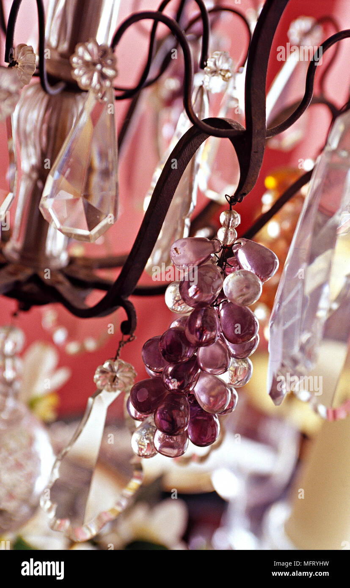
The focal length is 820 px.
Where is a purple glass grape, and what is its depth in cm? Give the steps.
Location: (193, 251)
Endpoints: (170, 257), (220, 244)
Size in the image = √((220 − 170)² + (257 − 244)²) = 52 px
True size ≈ 1.7 cm
Depth = focal length × true size / size in the image = 820 × 1.7 / 52 = 26.8 cm
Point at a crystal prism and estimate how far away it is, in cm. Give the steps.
Location: (90, 475)
Endpoints: (74, 540), (125, 364)
Size in the image = √((125 − 74)² + (540 − 364)²) = 183 px
True size ≈ 7.2 cm
Depth = focal length × true size / size in the image = 820 × 7.2 / 183 = 32.3 cm
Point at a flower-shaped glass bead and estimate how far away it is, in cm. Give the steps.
Location: (93, 66)
Endpoints: (87, 41), (101, 97)
Size in the image = √((101 − 87)² + (97 − 41)²) = 58 px
True size ≈ 2.0 cm
Depth = focal length × true size / size in the image = 820 × 2.0 / 58 = 28.3 cm
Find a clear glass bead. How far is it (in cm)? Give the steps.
Location: (144, 439)
Endpoints: (141, 457), (149, 416)
Size in the image = √((149 − 141)² + (457 − 416)²) = 42 px
True size ≈ 1.4 cm
Depth = focal length × true size / size in the image = 820 × 1.4 / 42 = 27.3 cm
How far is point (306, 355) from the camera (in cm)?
26.3
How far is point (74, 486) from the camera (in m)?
0.322
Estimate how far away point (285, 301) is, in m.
0.269
